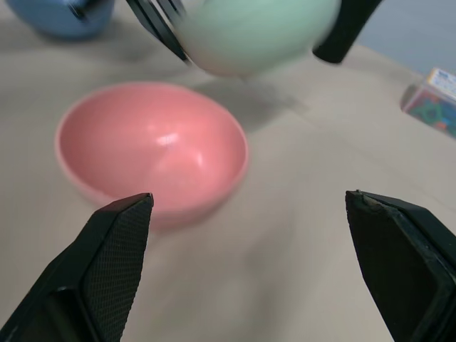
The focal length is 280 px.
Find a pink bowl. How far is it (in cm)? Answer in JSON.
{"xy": [160, 139], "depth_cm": 25.7}
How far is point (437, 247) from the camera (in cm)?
6.1
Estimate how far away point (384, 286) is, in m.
0.075
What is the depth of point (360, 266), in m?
0.088
